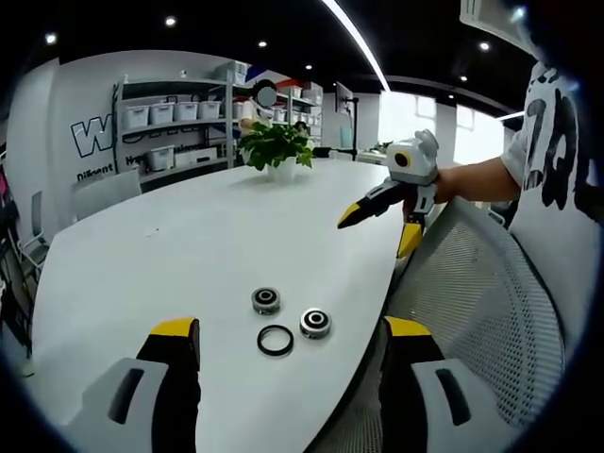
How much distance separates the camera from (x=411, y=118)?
4113 mm

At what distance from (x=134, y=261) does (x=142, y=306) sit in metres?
0.16

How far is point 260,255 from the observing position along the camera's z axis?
40.5 centimetres

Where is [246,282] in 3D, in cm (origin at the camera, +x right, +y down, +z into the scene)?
(-8.9, 9.1, 33.0)

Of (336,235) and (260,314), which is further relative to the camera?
(336,235)

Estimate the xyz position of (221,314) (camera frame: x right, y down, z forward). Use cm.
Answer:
(-11.4, 12.6, 26.2)

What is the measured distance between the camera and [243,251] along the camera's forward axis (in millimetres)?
414

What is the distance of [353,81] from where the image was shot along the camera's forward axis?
4.38 m

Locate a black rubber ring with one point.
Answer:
(276, 341)

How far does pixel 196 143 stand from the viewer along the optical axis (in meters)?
2.52

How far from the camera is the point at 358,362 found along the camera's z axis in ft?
0.65

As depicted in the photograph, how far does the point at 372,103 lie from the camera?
444.6 cm

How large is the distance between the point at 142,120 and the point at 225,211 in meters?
1.83

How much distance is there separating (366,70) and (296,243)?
17.762ft

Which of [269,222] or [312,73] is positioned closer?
[269,222]

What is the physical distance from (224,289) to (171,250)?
20.3 centimetres

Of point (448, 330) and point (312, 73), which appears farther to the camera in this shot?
point (312, 73)

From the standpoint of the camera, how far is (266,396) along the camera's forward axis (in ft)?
0.52
